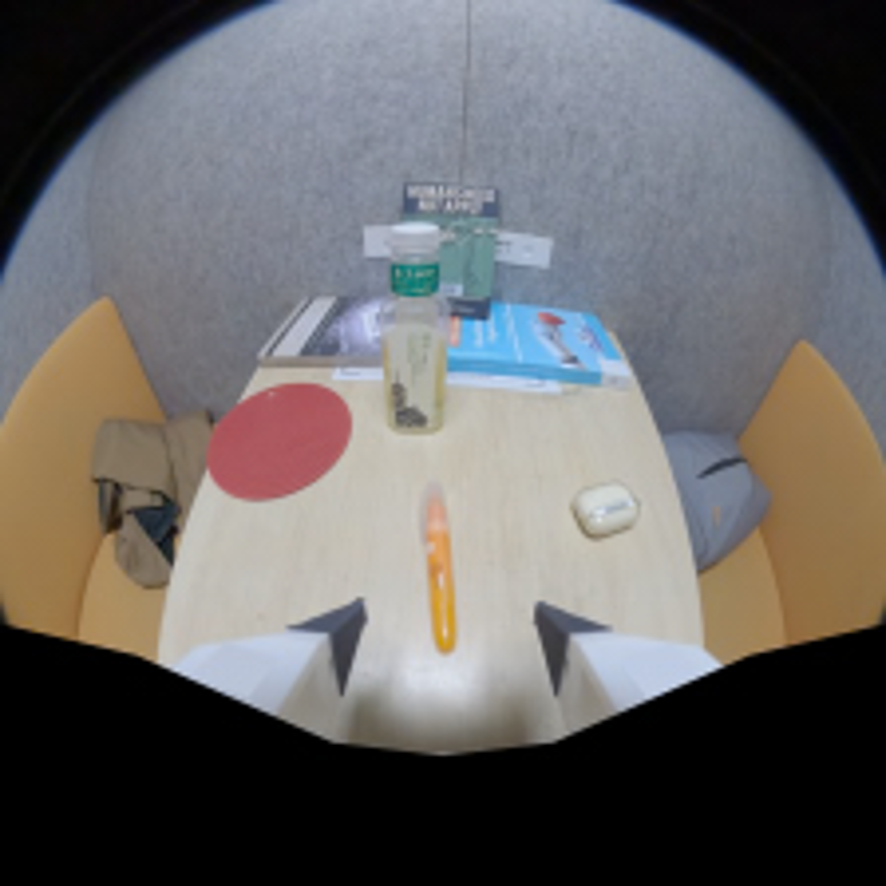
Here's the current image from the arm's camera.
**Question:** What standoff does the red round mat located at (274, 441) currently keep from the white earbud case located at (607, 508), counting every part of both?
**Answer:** 225 millimeters

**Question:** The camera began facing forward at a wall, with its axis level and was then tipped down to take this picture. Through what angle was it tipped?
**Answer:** 46°

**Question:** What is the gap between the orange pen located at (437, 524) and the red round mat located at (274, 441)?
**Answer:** 102 millimeters

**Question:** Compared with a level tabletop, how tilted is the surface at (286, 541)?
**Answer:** 0°

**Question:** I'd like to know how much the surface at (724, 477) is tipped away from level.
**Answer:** 11°

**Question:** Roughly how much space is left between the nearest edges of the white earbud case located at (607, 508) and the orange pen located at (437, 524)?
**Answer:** 111 millimeters

